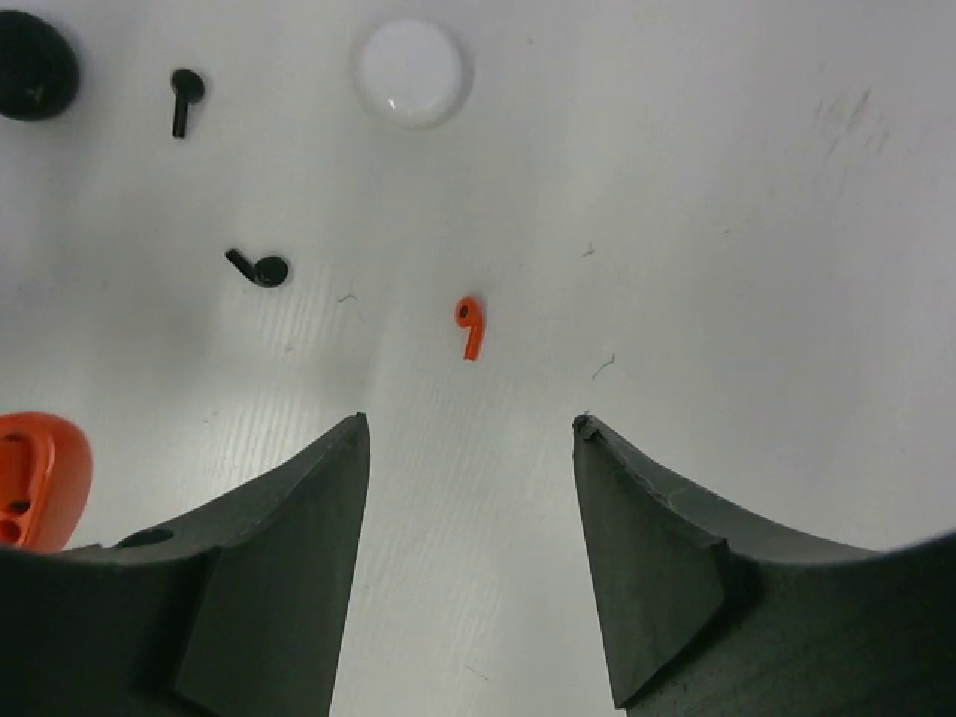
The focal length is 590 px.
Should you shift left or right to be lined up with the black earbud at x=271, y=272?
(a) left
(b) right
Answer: a
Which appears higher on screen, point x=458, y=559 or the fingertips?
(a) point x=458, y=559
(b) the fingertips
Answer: b
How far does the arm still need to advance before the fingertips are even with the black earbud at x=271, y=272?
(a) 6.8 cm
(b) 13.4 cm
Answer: b
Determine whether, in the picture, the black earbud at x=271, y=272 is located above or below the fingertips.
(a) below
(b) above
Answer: b
